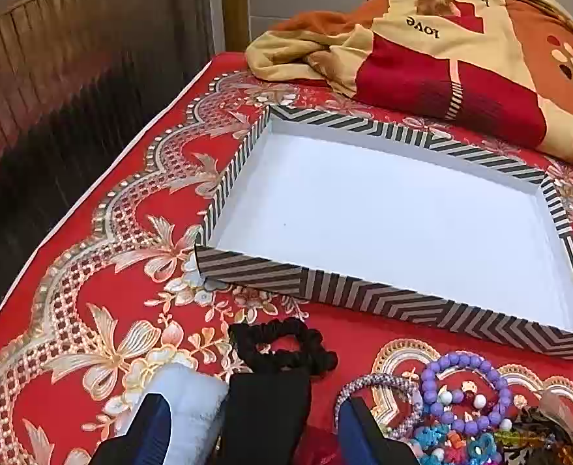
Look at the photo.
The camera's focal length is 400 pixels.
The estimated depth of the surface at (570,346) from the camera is 249 millimeters.
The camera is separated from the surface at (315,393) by 241 millimeters.
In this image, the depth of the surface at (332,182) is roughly 389 millimeters.
